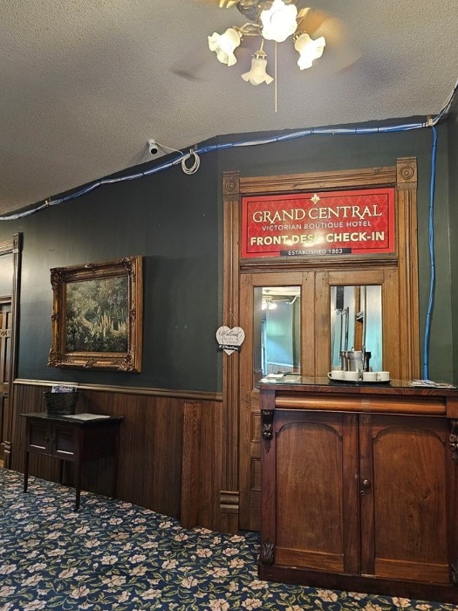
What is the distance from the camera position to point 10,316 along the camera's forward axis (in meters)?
5.56

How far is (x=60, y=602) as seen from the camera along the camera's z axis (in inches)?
91.2

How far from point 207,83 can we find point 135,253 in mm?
1744

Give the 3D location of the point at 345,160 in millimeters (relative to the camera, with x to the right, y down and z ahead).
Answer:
(896, -1121, 3392)

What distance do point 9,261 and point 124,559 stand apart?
166 inches

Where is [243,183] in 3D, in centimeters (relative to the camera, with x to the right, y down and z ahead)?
(12, -100, 358)

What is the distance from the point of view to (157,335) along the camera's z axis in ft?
12.8

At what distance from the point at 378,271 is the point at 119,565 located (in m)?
2.71

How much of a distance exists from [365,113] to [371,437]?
7.54 feet

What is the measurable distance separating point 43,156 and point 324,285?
2814mm

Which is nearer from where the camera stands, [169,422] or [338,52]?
[338,52]

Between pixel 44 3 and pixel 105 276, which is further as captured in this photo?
pixel 105 276

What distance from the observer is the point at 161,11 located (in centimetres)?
229

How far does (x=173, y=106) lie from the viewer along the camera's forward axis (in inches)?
124

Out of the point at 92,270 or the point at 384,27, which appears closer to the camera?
the point at 384,27

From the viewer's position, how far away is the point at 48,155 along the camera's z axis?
13.1 feet

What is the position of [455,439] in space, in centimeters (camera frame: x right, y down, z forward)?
(125, 74, 239)

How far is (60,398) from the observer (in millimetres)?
4175

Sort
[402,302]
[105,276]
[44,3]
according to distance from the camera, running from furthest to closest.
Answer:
[105,276] → [402,302] → [44,3]

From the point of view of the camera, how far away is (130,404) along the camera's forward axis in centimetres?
402

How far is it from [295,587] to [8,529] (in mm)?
2251

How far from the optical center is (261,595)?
7.90 ft

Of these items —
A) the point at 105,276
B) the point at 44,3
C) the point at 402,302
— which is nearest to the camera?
the point at 44,3
